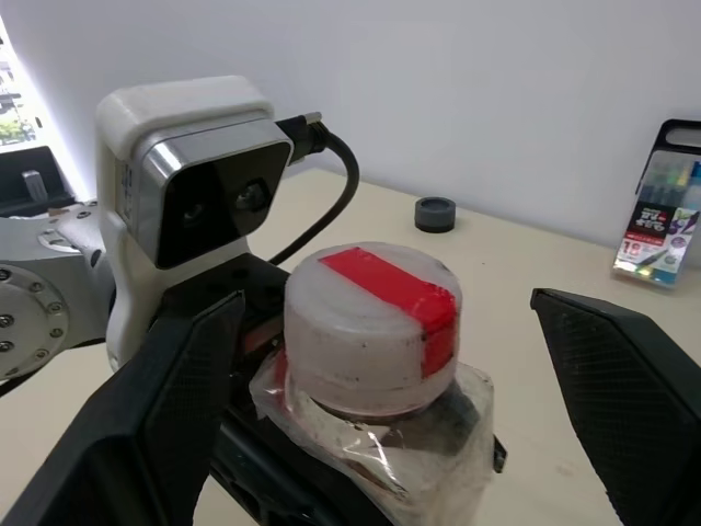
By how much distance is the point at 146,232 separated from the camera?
0.112 meters

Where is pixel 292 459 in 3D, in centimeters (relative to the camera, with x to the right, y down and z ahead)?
(-1.2, 4.6, 10.1)

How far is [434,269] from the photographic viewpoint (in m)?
0.099

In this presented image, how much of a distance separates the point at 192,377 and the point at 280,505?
4.7 cm

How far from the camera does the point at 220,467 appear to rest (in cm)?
11.7

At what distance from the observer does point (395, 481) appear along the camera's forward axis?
0.091m

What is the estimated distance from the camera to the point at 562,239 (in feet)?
1.981

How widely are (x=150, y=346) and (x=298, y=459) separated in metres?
0.048

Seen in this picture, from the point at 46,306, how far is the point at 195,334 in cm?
13.5

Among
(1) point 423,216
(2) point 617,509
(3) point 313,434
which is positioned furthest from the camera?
(1) point 423,216

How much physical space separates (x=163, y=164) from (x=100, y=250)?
0.098 m

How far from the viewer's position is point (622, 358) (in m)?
0.072

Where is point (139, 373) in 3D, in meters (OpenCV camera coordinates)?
(-0.032, 0.017, 0.066)

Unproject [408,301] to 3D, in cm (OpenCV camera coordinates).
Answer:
(1.3, 0.8, 8.7)

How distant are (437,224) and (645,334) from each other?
56.4cm

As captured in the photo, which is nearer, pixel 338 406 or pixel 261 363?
pixel 338 406

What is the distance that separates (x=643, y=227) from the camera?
49.3cm

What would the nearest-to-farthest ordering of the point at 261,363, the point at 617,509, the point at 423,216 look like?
the point at 617,509 < the point at 261,363 < the point at 423,216

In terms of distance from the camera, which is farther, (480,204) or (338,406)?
(480,204)

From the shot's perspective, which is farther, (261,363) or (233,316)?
(261,363)

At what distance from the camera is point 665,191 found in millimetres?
486

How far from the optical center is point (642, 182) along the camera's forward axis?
0.501 meters
